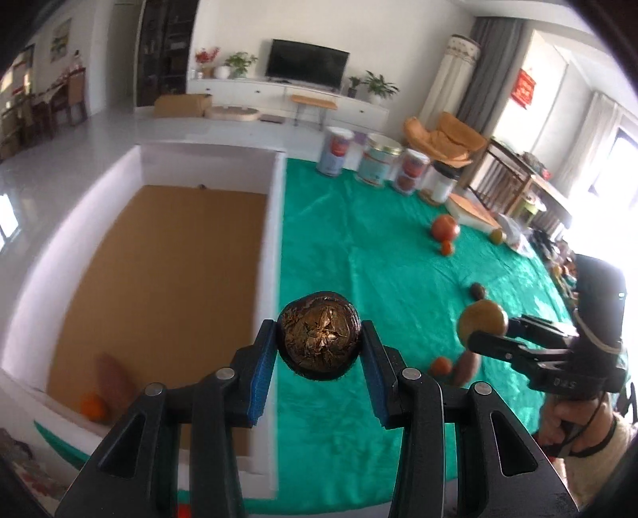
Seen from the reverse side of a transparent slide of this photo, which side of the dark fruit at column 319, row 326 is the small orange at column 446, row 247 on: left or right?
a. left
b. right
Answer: a
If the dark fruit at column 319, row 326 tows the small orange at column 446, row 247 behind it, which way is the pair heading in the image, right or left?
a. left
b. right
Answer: a
